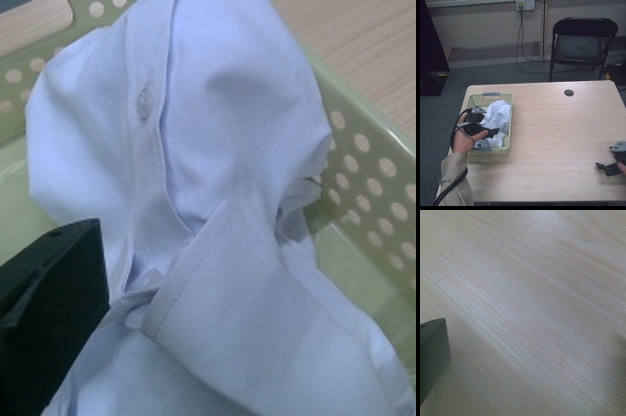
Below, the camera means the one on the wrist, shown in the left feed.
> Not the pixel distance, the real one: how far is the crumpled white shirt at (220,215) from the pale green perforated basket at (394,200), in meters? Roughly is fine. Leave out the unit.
0.08
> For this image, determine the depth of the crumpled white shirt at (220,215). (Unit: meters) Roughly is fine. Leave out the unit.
0.12
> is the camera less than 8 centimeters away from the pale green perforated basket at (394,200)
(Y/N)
N
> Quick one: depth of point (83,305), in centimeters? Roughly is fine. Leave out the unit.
8
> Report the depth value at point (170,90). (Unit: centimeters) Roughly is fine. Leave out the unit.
14
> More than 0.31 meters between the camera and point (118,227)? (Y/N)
N
